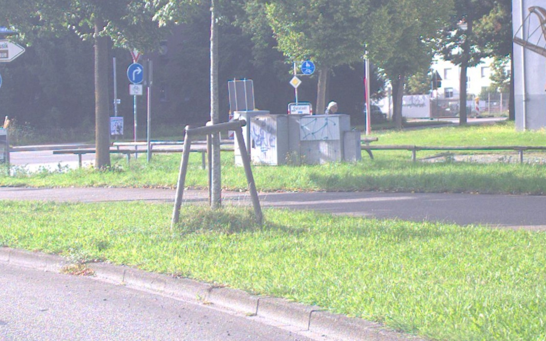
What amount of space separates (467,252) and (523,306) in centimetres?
516

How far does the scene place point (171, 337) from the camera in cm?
1180

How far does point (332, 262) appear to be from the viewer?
15.8 metres

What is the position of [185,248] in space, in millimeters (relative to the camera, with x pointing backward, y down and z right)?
(-17025, 748, -840)

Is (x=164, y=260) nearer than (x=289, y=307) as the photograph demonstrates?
No

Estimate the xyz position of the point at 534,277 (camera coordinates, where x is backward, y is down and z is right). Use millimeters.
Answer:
(-13918, 830, 2045)

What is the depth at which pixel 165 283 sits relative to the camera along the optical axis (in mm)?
15271

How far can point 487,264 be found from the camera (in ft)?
50.1

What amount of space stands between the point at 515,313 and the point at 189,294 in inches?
165

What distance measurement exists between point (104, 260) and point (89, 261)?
154 mm

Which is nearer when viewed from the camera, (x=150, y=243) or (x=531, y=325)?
(x=531, y=325)

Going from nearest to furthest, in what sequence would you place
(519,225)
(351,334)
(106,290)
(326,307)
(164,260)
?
(351,334) → (326,307) → (106,290) → (164,260) → (519,225)

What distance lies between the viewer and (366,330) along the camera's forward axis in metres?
11.5

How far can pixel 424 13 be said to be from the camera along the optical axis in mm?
77188

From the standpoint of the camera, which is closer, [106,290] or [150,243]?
[106,290]

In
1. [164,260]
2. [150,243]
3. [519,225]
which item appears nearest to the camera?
[164,260]

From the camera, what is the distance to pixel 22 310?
1355 cm

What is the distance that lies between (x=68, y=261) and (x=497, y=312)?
7.16m

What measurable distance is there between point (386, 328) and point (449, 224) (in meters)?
8.49

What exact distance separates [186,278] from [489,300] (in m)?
3.78

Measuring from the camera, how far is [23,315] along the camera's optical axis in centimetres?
1316

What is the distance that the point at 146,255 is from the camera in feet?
53.9

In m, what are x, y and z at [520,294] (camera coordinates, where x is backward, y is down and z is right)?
(-12.09, 0.84, 1.69)
